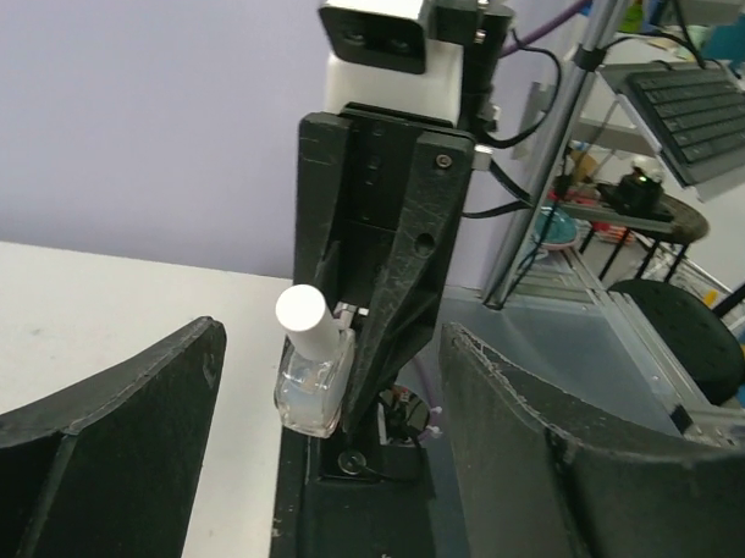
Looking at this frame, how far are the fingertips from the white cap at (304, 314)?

about 15 millimeters

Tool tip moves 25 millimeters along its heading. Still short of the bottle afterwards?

no

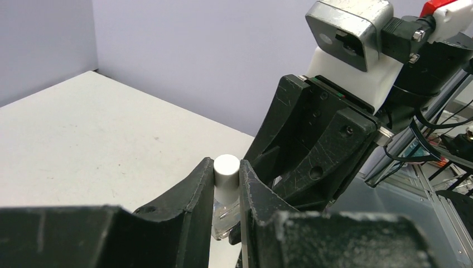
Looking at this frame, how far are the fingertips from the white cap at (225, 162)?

about 13 millimeters

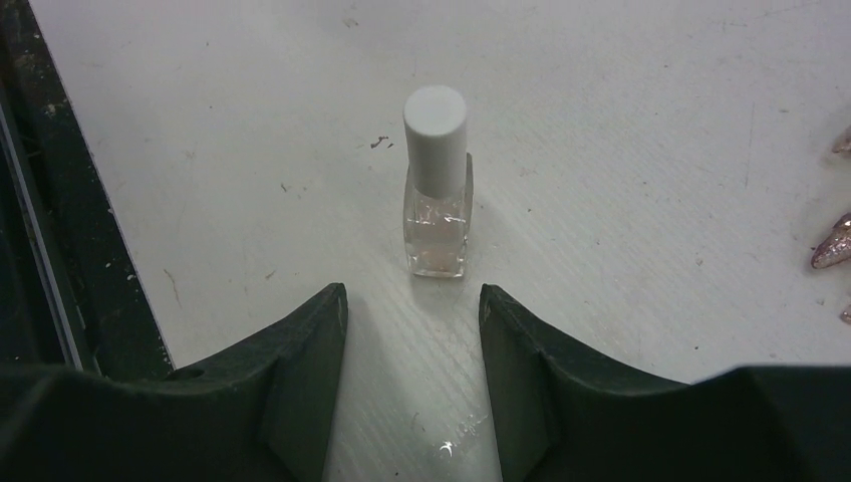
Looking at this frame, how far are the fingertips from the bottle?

about 47 millimeters

